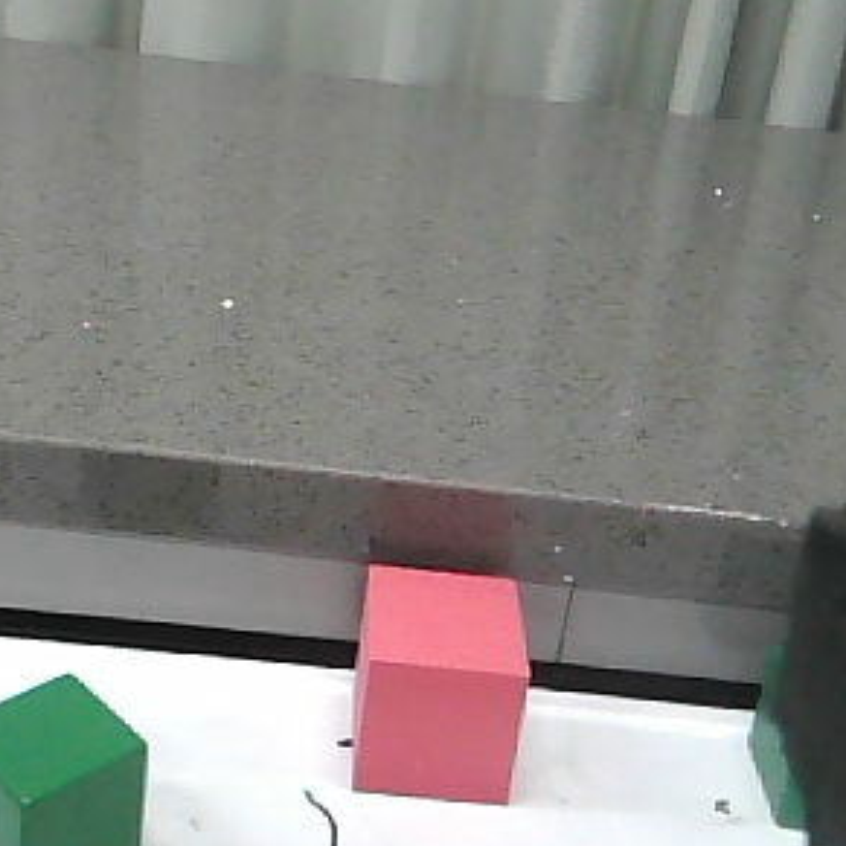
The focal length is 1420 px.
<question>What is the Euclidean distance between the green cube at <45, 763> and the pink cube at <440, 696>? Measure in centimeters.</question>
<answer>About 14.3 cm, straight-line.</answer>
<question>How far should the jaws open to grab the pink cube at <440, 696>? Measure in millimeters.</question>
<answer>Maybe 60 mm.</answer>
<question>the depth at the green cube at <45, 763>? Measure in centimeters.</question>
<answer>Around 46.5 cm.</answer>
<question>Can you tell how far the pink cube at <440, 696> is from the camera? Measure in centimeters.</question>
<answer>Roughly 51.9 cm.</answer>
